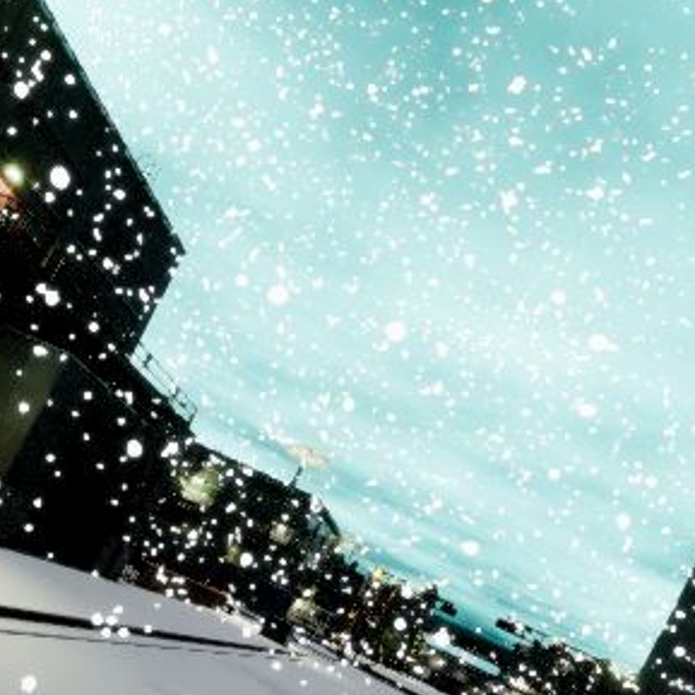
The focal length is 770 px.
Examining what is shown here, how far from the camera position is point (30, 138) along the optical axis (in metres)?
26.2

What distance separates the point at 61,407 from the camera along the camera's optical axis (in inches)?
706

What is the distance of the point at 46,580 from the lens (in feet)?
50.8

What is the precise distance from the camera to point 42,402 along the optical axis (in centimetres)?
1722

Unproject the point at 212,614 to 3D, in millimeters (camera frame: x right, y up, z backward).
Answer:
(-6058, -12009, -32614)

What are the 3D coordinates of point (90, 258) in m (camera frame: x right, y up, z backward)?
(-10.62, 3.50, -31.25)

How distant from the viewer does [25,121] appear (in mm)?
25784

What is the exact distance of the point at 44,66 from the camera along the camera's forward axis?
25.8 metres

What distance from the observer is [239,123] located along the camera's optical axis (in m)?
11.8

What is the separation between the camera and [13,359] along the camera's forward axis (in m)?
18.0

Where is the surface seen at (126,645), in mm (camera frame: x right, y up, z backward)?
(-4423, -5959, -14122)

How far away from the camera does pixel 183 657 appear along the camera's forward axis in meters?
16.6
